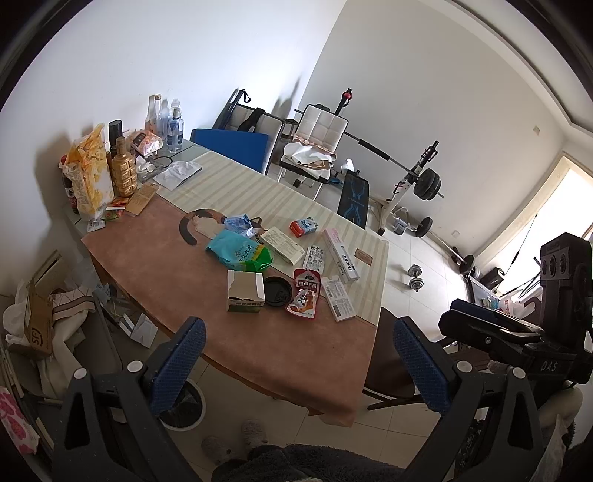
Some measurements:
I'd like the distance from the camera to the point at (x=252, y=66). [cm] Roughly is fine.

106 cm

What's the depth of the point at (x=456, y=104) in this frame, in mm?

1503 mm

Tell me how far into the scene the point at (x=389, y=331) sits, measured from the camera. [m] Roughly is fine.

0.92 m

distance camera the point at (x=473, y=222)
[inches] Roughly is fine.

90 in

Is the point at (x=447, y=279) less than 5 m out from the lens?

Yes

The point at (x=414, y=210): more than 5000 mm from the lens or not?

No

